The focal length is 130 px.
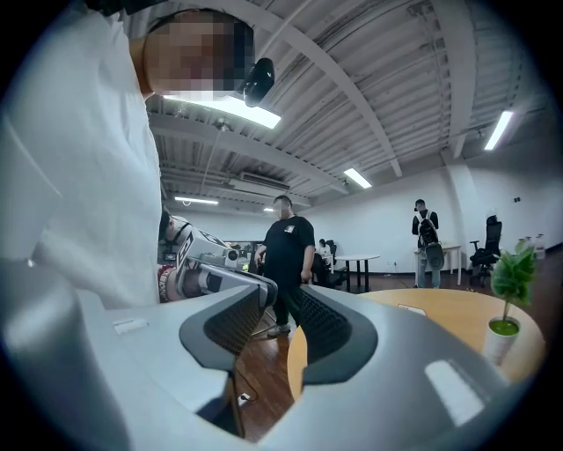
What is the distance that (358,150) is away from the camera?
2.521 m

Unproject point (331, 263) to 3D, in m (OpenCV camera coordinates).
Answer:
(1.554, 1.342, 3.912)

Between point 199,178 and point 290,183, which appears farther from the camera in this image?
point 290,183

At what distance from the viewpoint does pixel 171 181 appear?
263.6 cm

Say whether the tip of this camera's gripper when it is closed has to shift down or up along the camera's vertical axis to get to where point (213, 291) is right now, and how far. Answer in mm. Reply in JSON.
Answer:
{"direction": "down", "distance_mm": 52}

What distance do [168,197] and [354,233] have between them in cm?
614.7

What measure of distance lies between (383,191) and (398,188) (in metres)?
0.446

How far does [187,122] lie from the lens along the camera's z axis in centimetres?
151.5

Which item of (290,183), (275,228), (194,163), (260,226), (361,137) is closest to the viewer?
(275,228)

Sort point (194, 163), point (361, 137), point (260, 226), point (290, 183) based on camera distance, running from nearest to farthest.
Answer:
point (361, 137)
point (194, 163)
point (290, 183)
point (260, 226)

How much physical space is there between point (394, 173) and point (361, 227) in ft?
6.323

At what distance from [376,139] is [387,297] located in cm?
292.3

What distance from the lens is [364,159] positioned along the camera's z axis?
111.71 inches

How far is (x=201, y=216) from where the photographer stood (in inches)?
170.54

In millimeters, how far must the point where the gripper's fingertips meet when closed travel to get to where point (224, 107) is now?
1591

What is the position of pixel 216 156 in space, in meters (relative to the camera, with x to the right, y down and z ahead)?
(-1.411, -1.408, 2.558)

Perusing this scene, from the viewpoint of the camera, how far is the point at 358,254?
3.824 metres

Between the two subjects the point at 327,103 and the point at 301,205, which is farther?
the point at 301,205

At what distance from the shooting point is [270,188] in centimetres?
360.1

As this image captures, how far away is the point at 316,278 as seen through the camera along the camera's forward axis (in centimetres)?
219.7

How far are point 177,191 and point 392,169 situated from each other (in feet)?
22.671

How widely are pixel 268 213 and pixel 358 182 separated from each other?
362.2 centimetres

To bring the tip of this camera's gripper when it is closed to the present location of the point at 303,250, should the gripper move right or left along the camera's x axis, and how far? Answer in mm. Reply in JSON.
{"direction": "right", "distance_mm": 221}

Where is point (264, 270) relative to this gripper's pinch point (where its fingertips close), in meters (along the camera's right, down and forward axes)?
(-0.177, 0.477, 1.248)

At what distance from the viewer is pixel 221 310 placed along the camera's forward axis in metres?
0.066

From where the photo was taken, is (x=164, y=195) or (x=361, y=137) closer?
(x=361, y=137)

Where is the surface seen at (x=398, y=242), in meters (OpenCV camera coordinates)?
(3.190, 0.589, 2.895)
